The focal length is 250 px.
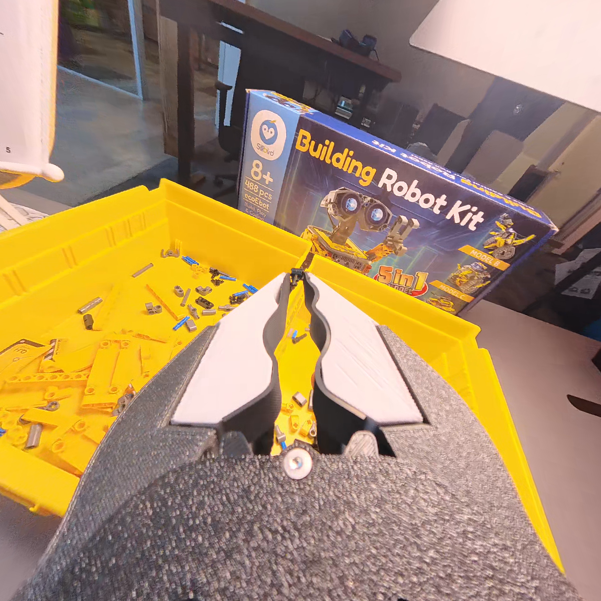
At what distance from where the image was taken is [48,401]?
0.21 m

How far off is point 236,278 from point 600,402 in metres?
0.52

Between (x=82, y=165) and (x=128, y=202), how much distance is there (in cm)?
207.3

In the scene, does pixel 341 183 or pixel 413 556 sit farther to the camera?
pixel 341 183

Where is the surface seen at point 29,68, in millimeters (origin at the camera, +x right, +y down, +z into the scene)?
(-145, -124, 135)

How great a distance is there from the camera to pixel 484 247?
244 millimetres

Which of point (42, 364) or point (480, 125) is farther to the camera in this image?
point (480, 125)

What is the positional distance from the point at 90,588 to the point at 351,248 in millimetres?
298

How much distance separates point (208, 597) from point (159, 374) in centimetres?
5.3

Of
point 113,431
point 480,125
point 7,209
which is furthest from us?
point 480,125

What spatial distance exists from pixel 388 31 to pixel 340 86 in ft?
7.20

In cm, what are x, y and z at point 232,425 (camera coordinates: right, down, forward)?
(-1.7, 3.2, 6.4)

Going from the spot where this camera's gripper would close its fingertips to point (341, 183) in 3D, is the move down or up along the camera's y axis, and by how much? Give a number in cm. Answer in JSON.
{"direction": "up", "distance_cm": 10.9}

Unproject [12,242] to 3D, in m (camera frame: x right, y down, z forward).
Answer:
(-0.226, -0.046, 0.198)

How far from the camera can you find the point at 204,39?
3.89 meters

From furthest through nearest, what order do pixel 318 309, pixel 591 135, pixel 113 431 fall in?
1. pixel 591 135
2. pixel 318 309
3. pixel 113 431

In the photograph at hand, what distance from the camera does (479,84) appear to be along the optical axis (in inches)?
89.94

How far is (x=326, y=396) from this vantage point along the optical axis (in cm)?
7.0

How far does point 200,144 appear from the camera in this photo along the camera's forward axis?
257.3 centimetres

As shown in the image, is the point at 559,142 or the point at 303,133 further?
the point at 559,142

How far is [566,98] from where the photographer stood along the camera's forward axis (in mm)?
191

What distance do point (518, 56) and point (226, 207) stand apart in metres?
0.30

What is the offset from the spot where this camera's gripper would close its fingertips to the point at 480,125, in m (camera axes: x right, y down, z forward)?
(0.193, -0.174, 0.118)

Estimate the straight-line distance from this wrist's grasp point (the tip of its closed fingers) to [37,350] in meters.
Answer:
0.25

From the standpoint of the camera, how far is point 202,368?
3.04 inches

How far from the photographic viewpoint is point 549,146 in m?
2.98

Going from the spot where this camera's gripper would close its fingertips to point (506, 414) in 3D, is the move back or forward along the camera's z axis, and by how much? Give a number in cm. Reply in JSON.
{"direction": "forward", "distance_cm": 6.0}
